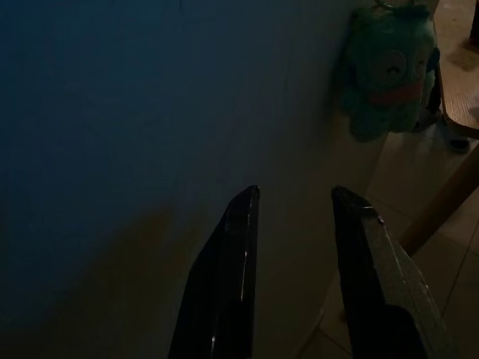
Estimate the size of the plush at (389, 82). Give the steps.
Physical size: about 9.3 cm
Edge pixels: (384, 12), (393, 131)
Size in pixels = sqrt((393 - 384)^2 + (131 - 12)^2) = 119 px
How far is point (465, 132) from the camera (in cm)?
44.6
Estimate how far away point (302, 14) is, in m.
0.18
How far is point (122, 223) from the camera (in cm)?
11.9
